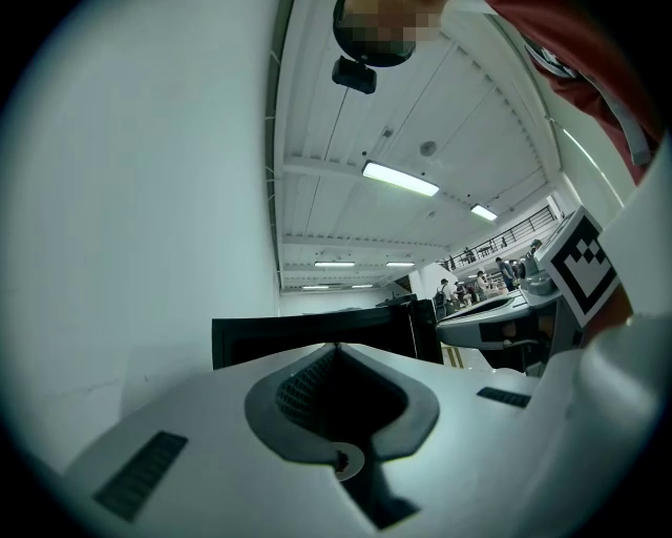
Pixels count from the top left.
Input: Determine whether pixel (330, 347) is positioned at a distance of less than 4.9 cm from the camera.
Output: No
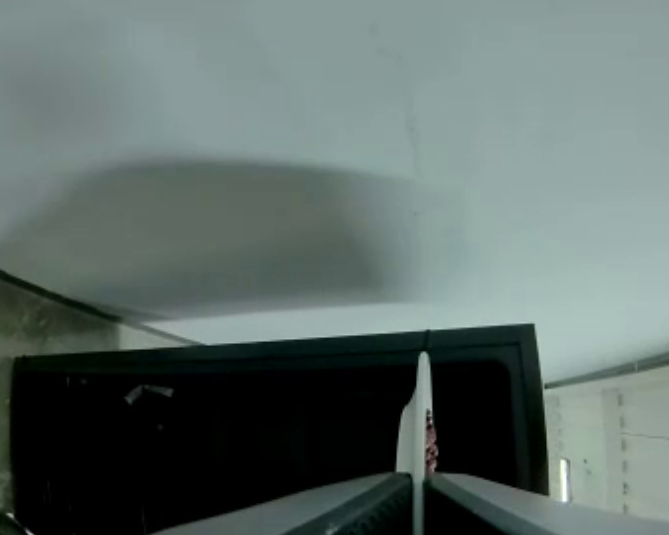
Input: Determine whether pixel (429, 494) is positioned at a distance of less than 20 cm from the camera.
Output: Yes
